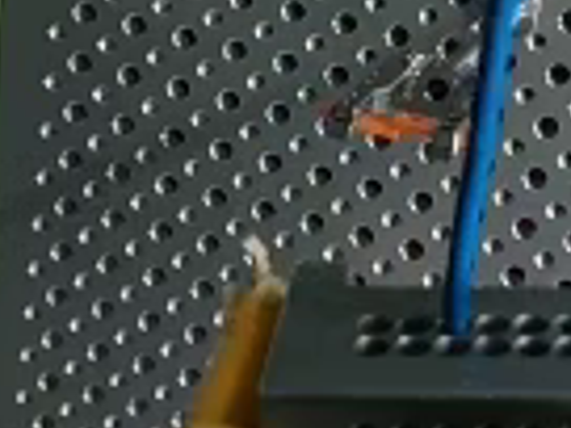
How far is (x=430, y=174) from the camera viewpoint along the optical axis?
465 millimetres

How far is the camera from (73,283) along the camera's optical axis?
0.532 meters

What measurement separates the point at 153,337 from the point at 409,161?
0.445ft

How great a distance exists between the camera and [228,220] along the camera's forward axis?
1.639ft

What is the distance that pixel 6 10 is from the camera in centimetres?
50.1

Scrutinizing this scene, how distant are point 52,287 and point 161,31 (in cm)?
12.2

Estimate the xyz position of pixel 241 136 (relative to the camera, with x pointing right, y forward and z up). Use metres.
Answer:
(-0.017, 0.486, 0.030)

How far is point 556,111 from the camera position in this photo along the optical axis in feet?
1.446

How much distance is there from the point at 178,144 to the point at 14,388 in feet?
0.451

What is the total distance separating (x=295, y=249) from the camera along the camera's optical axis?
19.49 inches

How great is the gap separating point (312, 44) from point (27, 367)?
0.632ft

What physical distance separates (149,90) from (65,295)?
0.328 feet

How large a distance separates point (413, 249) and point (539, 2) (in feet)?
0.355

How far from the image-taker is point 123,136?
50.2 centimetres

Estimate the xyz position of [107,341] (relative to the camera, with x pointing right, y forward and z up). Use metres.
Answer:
(-0.072, 0.537, -0.052)

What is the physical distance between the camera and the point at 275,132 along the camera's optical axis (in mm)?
480

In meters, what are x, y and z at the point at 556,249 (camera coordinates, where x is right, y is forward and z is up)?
(0.099, 0.458, -0.014)

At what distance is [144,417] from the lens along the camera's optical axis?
54.4 centimetres
